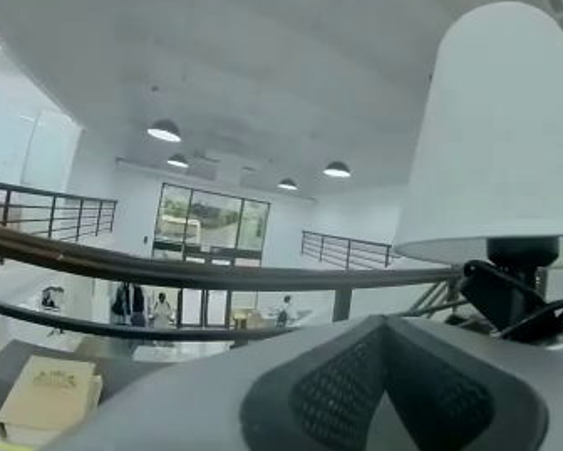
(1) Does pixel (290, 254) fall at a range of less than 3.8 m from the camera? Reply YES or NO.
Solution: NO
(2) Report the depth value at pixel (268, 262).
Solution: 7.54 m
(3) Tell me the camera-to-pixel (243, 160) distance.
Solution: 6.95 m
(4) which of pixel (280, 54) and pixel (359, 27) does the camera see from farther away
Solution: Pixel (280, 54)
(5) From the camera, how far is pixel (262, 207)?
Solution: 7.58 m
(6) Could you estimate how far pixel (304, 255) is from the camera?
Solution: 7.53 m
